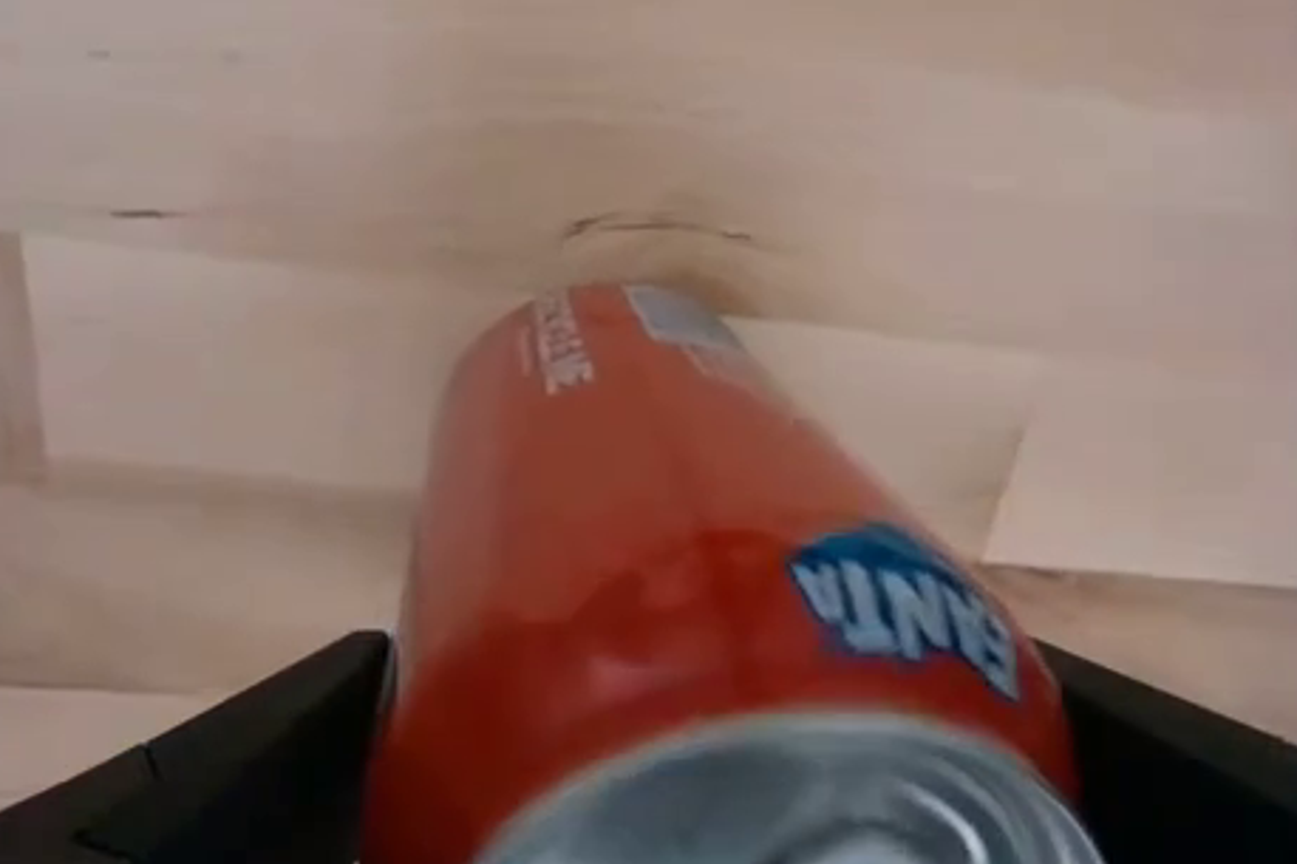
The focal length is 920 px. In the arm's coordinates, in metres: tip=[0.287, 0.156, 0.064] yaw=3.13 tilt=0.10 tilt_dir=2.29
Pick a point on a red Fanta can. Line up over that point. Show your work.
Red Fanta can: at (692, 582)
Spot straight below the gripper: (690, 662)
Offset right in the picture ≈ -0.006 m
Offset up in the picture ≈ 0.028 m
Picture right, in the arm's axes = (cos(yaw), sin(yaw)) = (cos(3.13), sin(3.13)) = (-1.000, 0.012)
Picture up, in the arm's axes = (-sin(yaw), cos(yaw)) = (-0.012, -1.000)
Move = offset right * picture right + offset up * picture up = -0.006 * (-1.000, 0.012) + 0.028 * (-0.012, -1.000) = (0.006, -0.028) m
Goal = tip + move = (0.287, 0.156) + (0.006, -0.028) = (0.293, 0.128) m
Length of the move = sqrt(0.006^2 + (-0.028)^2) = 0.029 m
Lined up to begin with (within 0.02 m)? 0.029 >= 0.02, so no
